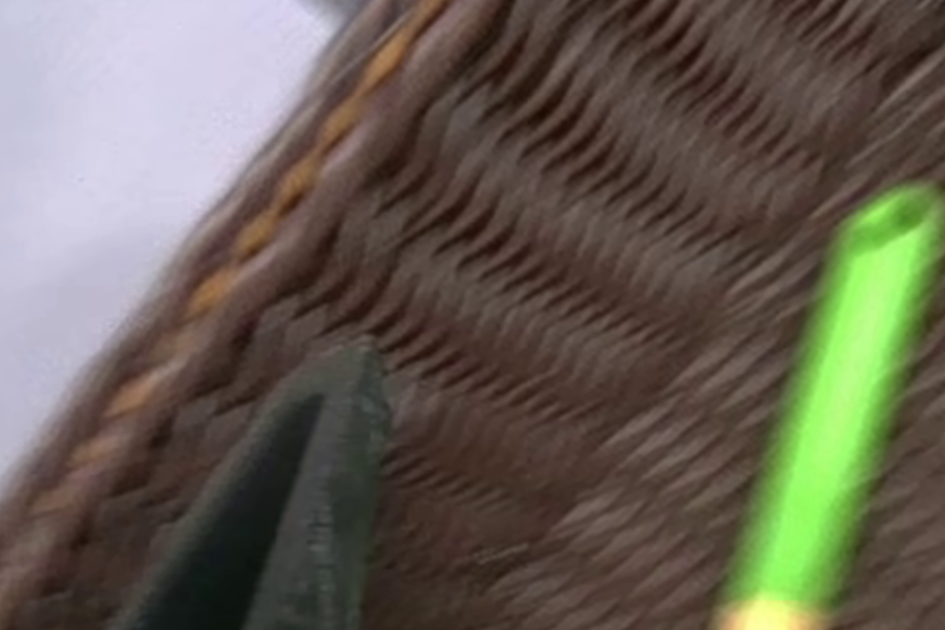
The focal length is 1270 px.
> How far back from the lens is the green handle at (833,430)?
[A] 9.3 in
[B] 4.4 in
[A] 9.3 in
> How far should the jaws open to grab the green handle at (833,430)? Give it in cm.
1.9 cm
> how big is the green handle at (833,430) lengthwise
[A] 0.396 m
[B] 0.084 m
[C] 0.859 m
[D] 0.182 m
[B] 0.084 m
